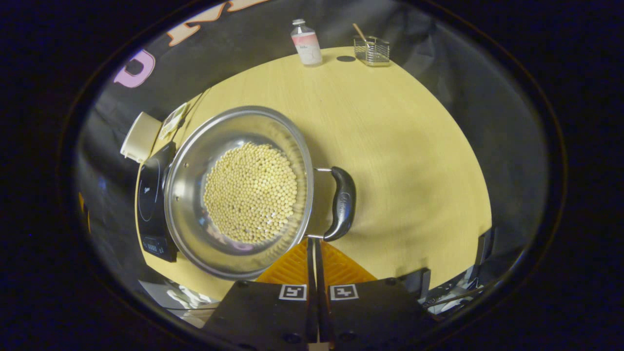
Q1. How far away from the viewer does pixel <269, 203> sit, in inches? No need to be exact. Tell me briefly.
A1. Pixel <269, 203> sits about 9 inches away.

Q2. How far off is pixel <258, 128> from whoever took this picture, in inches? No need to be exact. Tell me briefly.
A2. Roughly 9 inches from the viewpoint.

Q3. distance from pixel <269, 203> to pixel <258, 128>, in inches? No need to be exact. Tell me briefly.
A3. I'd say 5 inches.

